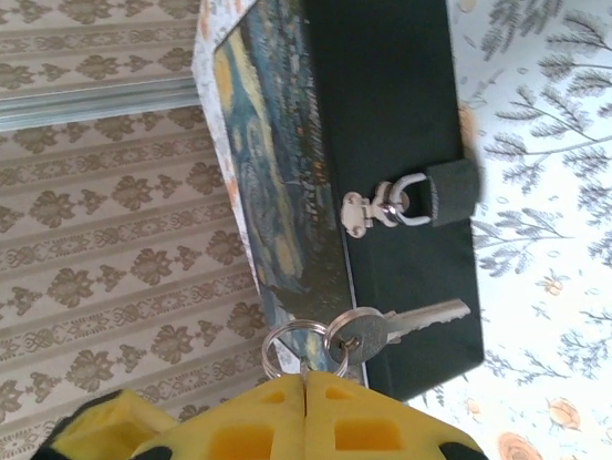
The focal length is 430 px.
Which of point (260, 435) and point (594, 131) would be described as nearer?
point (260, 435)

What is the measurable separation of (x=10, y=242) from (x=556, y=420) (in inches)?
31.06

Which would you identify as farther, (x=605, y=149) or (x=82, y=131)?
(x=82, y=131)

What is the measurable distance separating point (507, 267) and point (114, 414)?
20.6cm

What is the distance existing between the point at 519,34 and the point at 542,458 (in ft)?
0.743

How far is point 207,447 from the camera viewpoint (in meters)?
0.066

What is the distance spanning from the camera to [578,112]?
0.593 ft

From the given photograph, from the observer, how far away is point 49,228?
729 mm

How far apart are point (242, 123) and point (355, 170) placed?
5.18 inches

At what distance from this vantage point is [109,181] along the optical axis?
78.0 cm

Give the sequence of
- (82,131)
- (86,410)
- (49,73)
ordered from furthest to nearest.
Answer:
1. (82,131)
2. (49,73)
3. (86,410)

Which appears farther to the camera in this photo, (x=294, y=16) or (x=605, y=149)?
(x=294, y=16)

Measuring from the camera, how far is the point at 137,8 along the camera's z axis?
631 millimetres

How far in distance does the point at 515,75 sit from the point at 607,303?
11.0 cm

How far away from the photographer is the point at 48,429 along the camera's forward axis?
660 millimetres

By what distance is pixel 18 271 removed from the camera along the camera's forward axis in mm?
698

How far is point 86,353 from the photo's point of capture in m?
0.703

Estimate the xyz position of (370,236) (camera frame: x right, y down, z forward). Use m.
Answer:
(0.033, 0.003, 0.221)

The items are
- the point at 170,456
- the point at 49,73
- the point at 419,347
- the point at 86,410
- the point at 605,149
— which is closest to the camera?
the point at 170,456

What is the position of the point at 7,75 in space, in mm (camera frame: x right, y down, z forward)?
(-478, -246, 675)

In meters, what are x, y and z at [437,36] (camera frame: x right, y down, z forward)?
(0.069, -0.102, 0.227)

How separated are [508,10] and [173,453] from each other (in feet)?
0.724

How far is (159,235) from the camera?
78.7cm
